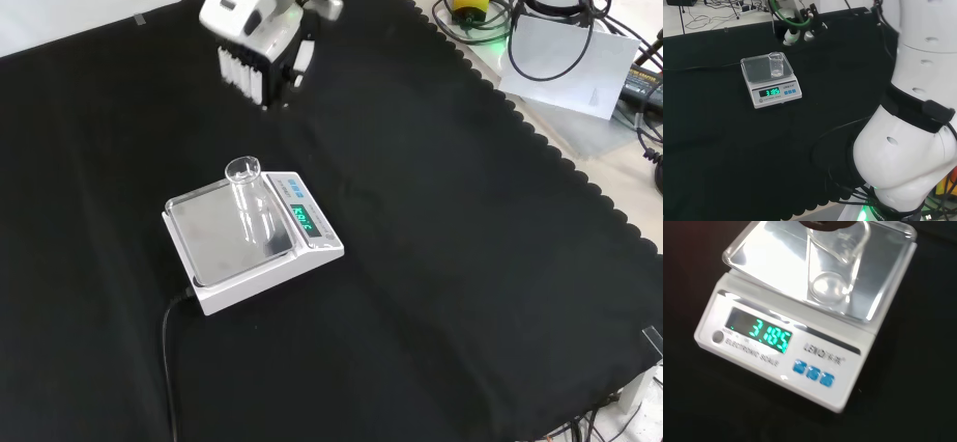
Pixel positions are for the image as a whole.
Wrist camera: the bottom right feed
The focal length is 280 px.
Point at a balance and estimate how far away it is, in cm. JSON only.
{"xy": [783, 359], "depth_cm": 30.7}
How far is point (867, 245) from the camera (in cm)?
35.3
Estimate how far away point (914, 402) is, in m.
0.323
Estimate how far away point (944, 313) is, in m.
0.385
